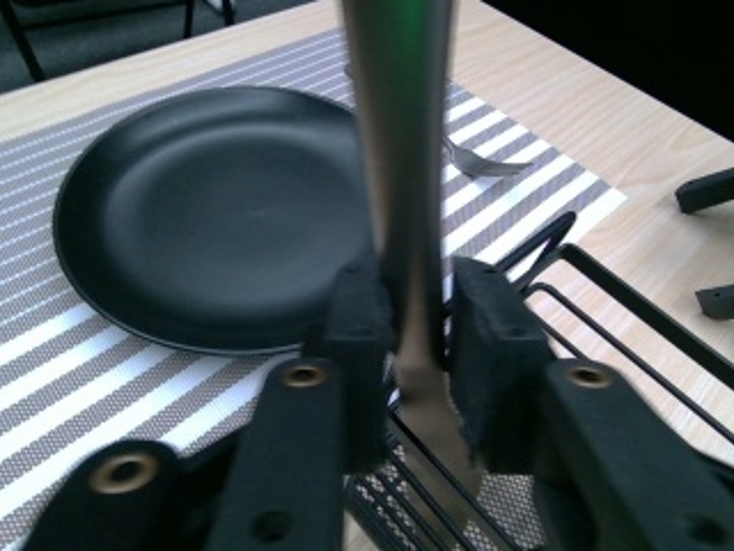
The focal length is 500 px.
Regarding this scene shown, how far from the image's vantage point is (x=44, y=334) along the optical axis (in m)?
0.255

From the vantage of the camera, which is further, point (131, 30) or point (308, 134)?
point (131, 30)

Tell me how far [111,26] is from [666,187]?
1719 millimetres

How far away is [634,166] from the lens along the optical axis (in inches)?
15.39

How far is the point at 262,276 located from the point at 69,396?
4.29 inches

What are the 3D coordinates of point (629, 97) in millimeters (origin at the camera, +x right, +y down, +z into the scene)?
(242, -164, 450)

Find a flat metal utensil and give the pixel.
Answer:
(402, 113)

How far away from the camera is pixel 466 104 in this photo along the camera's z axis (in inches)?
16.33

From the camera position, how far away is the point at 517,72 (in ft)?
1.498

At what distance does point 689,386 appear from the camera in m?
0.276

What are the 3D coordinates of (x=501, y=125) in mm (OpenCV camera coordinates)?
(109, -122, 402)

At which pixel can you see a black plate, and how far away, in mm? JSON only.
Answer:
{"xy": [200, 216], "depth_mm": 301}

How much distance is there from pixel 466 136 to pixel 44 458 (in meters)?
0.335

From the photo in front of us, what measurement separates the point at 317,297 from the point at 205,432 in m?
0.088

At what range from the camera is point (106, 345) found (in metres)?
0.255

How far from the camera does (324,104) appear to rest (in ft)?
1.136

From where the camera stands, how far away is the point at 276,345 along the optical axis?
23.6 centimetres

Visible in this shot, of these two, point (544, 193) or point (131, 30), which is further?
point (131, 30)

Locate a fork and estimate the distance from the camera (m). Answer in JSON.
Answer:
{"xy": [480, 161], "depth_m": 0.364}

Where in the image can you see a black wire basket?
(636, 320)
